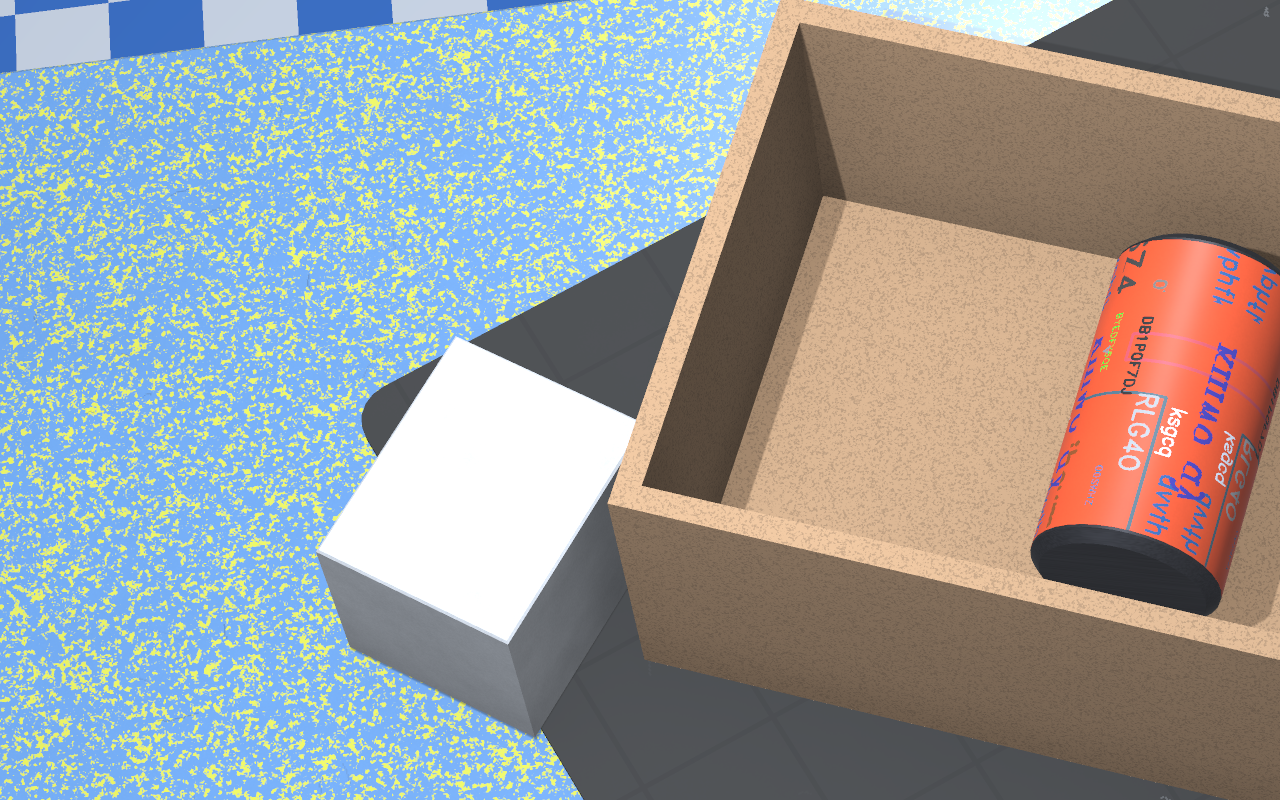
Question: Give me the depth of the can near (1166, 426). Use m.
Answer: 1.67 meters.

Question: What is the direct line distance between the box near (484, 537) and point (720, 394)? Use m.
Answer: 0.10 meters.

Question: camera to the box near (484, 537) distance pls
Use m.
Answer: 1.67 meters.

Question: Is point (453, 447) at less than 1.3 meters from the camera? (yes/no)
Answer: No.

